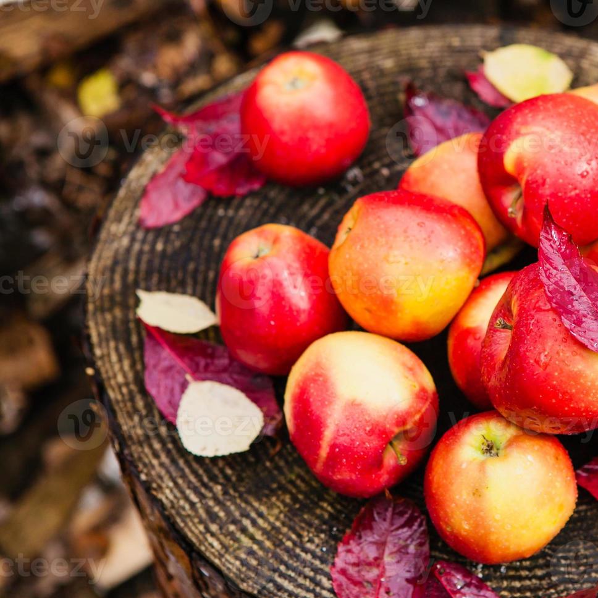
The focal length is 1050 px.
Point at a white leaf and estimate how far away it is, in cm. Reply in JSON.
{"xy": [217, 419], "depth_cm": 48.3}
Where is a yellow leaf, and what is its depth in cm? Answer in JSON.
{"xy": [526, 71], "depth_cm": 58.3}
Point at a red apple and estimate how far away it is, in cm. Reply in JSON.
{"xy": [558, 363], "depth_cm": 41.7}
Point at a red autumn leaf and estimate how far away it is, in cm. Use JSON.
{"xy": [585, 296], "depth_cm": 41.0}
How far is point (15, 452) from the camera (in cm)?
73.6
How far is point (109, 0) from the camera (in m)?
0.654
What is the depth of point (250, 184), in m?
0.551
